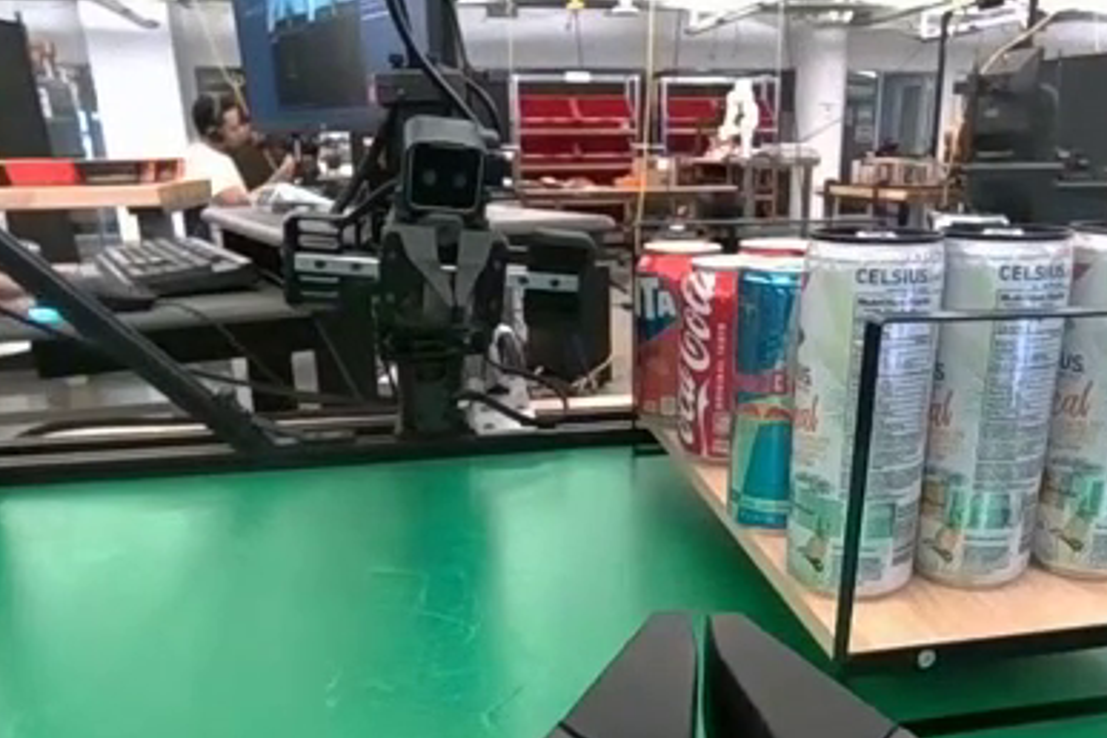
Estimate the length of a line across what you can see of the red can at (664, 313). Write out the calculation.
Physical size ≈ 13.0 cm
Endpoints: (639, 412), (683, 240)
Size in pixels = √((683 − 639)² + (412 − 240)²) = 178 px
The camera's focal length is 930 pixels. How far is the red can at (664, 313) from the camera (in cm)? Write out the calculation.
Distance from the camera = focal length × physical size ÷ size in pixels = 930 × 13.0 ÷ 178 = 67.9 cm
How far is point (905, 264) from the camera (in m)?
0.349
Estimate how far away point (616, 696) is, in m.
0.081
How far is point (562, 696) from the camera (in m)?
0.421
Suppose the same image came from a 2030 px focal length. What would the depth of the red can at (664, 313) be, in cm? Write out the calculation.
Distance from the camera = focal length × physical size ÷ size in pixels = 2030 × 13.0 ÷ 178 = 148.3 cm
